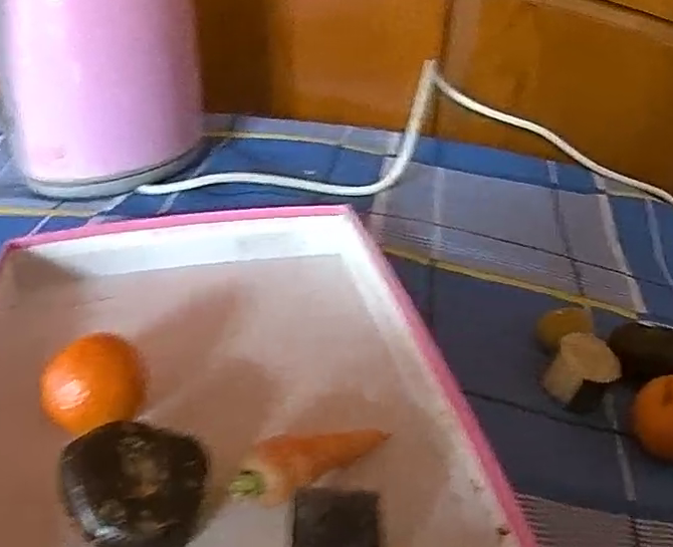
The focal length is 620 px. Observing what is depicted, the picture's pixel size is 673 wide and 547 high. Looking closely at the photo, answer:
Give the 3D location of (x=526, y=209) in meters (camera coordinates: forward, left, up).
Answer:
(0.441, -0.139, 0.051)

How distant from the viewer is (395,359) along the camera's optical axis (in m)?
0.27

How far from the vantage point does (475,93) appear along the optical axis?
529mm

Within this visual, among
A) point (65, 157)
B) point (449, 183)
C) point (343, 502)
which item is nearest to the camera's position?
point (343, 502)

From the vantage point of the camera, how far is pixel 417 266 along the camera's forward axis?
13.78 inches

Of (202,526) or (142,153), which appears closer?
(202,526)

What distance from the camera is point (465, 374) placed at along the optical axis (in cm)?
27.6

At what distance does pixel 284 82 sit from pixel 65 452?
441 millimetres

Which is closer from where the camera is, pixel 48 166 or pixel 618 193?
pixel 48 166

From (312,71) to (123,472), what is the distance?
442 mm

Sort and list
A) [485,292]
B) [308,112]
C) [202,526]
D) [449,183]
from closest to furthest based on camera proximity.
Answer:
[202,526]
[485,292]
[449,183]
[308,112]

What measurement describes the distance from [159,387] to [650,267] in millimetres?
338

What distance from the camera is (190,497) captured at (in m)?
0.18

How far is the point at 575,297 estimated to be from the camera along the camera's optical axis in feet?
1.15

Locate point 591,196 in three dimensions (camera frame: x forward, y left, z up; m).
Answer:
(0.464, -0.201, 0.069)

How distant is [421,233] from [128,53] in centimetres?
22.1

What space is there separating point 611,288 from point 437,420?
20.1 cm

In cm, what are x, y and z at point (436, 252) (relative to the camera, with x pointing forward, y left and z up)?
(36.7, -5.9, 1.4)

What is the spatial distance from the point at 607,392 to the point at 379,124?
0.35 meters

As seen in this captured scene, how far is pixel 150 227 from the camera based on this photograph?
0.31m

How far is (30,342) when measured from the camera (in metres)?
0.27

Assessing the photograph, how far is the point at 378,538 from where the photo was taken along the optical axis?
6.12 inches

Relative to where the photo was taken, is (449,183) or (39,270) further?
(449,183)
